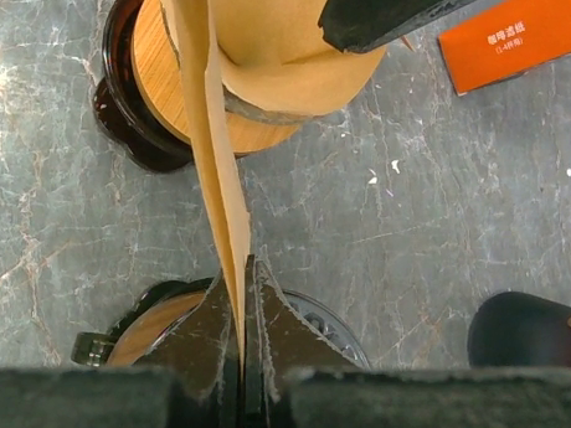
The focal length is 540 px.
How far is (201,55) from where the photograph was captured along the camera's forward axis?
9.7 centimetres

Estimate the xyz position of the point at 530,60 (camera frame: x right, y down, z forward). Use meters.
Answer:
(0.175, -0.110, 0.393)

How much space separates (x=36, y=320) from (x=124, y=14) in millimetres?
180

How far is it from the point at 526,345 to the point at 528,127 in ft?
0.666

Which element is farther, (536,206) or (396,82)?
(536,206)

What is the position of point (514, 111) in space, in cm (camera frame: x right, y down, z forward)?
(20.5, -9.3, 49.5)

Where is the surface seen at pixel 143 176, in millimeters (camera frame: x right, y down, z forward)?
(-91, -24, 338)

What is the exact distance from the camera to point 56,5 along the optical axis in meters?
0.321

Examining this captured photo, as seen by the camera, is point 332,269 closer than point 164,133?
No

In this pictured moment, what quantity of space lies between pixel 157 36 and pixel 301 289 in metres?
0.205

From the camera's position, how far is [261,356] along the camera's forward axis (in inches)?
3.19

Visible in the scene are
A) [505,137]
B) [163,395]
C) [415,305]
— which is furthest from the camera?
[505,137]

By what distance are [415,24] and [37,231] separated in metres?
0.270

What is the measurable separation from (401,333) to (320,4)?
274mm

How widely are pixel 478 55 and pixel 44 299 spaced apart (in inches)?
14.15

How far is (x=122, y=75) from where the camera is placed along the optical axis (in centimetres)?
25.2

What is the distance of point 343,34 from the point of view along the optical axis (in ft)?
0.362

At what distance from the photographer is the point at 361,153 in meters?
0.416

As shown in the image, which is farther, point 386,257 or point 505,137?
point 505,137

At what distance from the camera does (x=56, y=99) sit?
31.7 cm

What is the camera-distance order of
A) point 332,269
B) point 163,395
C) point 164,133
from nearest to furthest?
point 163,395 < point 164,133 < point 332,269

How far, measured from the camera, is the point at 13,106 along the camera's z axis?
0.306 metres

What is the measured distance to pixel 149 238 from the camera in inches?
13.27
